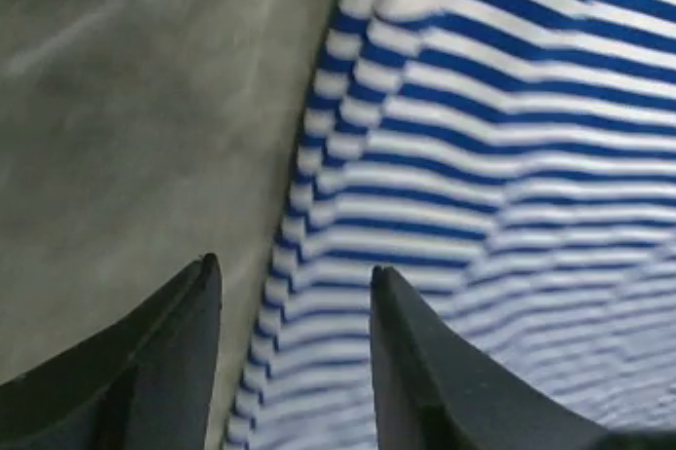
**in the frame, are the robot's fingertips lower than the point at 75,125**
Yes.

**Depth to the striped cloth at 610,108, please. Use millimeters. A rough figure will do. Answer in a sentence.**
The distance between the lens and the striped cloth at 610,108 is 246 millimetres.

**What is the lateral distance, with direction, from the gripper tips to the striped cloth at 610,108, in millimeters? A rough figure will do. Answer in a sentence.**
The left-right offset of the striped cloth at 610,108 with respect to the end effector is 97 millimetres right.

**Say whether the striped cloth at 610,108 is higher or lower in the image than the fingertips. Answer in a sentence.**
The striped cloth at 610,108 is higher in the image.

